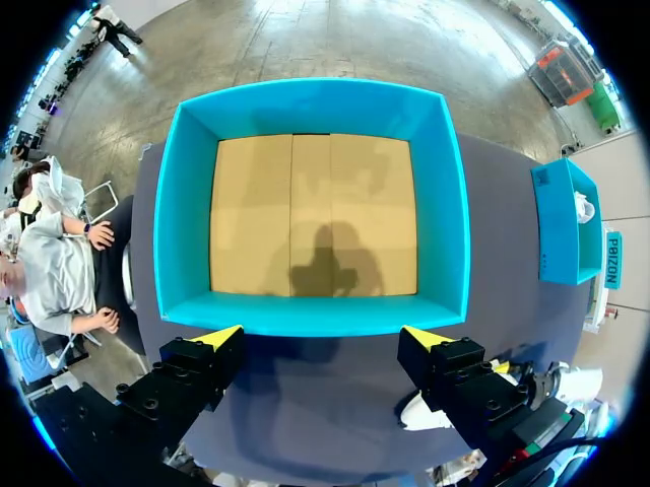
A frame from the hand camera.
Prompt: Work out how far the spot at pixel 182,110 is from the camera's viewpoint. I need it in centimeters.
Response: 20.6 centimeters

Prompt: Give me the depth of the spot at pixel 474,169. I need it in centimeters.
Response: 34.6 centimeters

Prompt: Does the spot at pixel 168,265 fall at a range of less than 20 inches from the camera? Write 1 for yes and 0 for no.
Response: 1

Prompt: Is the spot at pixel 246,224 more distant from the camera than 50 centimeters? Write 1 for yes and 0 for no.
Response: 0

